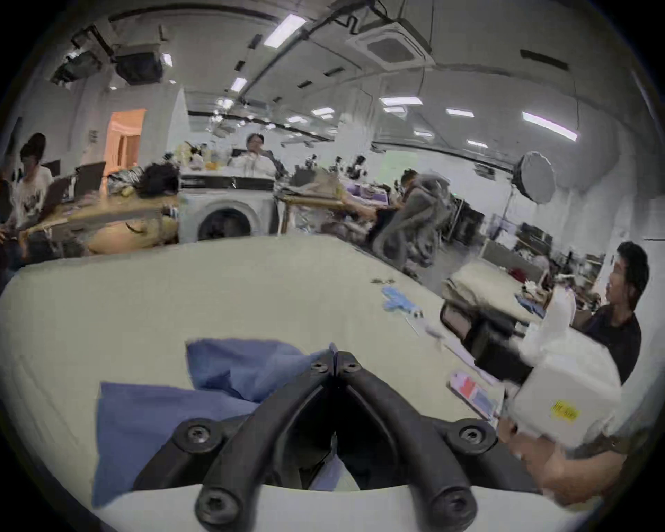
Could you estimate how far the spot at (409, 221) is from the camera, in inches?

48.4 in

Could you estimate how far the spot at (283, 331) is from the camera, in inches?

16.7 in

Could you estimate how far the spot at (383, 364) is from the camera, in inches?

15.7 in

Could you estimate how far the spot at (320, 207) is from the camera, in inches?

55.3 in

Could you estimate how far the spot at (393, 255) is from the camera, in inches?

54.3 in

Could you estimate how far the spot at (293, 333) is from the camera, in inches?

16.9 in

